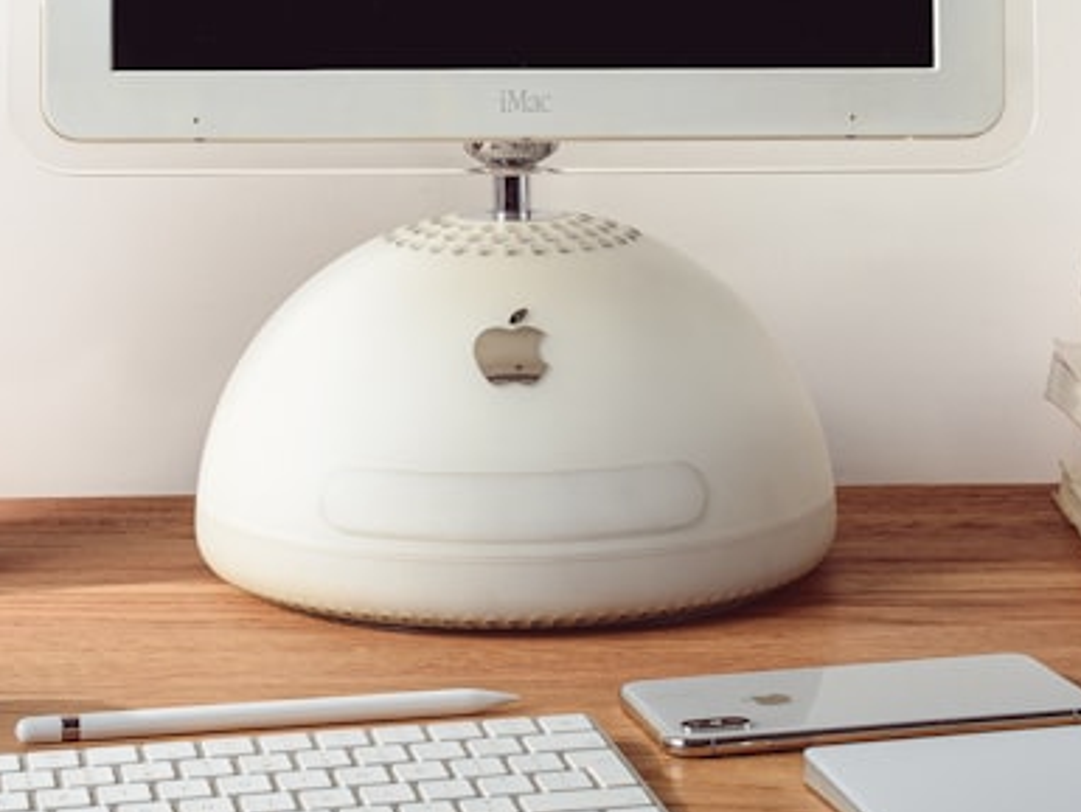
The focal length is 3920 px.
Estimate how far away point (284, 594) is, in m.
1.47
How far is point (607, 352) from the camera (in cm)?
147.1
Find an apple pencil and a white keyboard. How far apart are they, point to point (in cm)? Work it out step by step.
Apple pencil: at (268, 715), depth ≈ 134.7 cm
White keyboard: at (189, 807), depth ≈ 125.0 cm
Difference in the image plane ≈ 2.6 cm
Depth difference = 134.7 - 125.0 = 9.7 cm
Total distance = √(difference in the image plane² + depth difference²) = √(2.6² + 9.7²) = 10.0 cm
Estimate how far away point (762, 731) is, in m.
1.32
